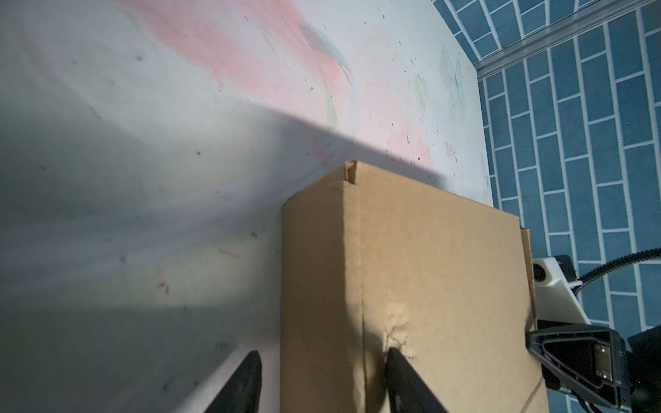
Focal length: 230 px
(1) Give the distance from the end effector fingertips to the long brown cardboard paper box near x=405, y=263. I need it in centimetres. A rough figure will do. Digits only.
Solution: 6
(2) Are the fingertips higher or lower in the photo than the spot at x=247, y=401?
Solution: higher
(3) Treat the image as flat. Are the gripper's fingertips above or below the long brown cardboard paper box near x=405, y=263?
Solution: below
